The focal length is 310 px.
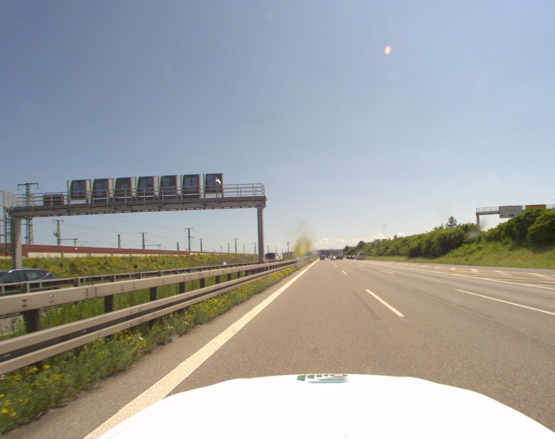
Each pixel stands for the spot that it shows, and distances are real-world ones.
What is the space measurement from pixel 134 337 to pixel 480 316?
278 inches

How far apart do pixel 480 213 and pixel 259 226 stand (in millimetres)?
60737

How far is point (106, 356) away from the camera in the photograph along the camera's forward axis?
13.9 feet

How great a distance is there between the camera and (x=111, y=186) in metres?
28.3

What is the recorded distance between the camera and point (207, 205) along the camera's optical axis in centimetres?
2607

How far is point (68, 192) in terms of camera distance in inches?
1093

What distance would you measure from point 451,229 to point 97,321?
63644 millimetres

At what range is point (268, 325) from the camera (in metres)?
6.65

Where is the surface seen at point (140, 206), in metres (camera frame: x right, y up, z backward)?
(-10.67, 0.91, -26.99)

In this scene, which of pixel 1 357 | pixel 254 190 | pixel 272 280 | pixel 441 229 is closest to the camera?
pixel 1 357

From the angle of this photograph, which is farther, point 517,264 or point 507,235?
point 507,235

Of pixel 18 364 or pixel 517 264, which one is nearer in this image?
pixel 18 364

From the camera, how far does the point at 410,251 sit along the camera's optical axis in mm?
70343

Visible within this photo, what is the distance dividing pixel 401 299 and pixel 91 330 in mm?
8422

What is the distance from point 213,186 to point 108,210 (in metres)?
8.46

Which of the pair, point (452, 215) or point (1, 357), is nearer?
point (1, 357)

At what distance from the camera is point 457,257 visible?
162 ft

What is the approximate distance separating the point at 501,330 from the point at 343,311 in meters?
3.66

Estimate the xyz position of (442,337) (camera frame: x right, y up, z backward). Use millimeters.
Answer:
(2942, -2056, -5044)

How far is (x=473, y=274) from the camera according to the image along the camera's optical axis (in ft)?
65.9

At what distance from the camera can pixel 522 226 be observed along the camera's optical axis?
128ft

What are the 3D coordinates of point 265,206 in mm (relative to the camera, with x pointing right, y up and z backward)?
(-764, 963, -25317)

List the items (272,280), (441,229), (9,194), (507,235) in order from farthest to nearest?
(441,229)
(507,235)
(9,194)
(272,280)
